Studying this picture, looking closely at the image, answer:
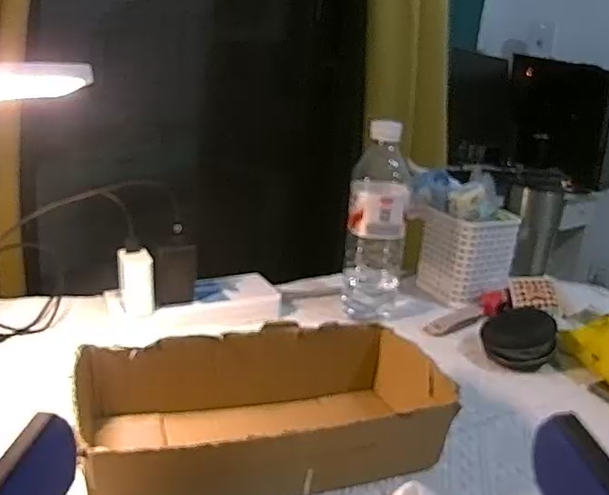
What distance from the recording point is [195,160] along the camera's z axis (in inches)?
41.91

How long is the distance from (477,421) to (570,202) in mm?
1551

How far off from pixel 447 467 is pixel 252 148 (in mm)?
883

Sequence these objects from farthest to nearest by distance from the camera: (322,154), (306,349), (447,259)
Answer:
(322,154) > (447,259) > (306,349)

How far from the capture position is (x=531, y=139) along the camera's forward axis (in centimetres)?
191.2

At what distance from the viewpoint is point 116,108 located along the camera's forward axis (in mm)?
911

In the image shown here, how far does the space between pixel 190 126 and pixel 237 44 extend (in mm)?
200

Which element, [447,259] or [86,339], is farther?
[447,259]

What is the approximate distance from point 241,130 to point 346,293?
60.6cm

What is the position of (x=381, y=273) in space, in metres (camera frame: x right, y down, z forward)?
(0.085, 0.029, 0.606)

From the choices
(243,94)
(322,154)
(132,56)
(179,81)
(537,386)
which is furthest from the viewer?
(322,154)

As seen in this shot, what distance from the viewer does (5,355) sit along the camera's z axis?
46.8 cm

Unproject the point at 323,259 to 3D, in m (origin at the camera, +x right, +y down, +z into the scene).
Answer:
(0.047, 0.028, 1.331)

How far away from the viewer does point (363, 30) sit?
3.756 feet

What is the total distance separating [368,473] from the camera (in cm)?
36.5

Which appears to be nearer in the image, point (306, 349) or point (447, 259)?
point (306, 349)

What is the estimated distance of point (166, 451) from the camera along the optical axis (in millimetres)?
292

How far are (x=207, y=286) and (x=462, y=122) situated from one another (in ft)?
4.59

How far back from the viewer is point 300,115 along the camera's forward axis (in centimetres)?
123.0

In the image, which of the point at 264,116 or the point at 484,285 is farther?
the point at 264,116

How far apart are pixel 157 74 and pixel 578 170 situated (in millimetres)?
1515

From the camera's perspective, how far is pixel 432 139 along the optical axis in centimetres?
127.0

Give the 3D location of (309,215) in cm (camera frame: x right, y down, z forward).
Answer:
(1.2, -7.6, 133.2)
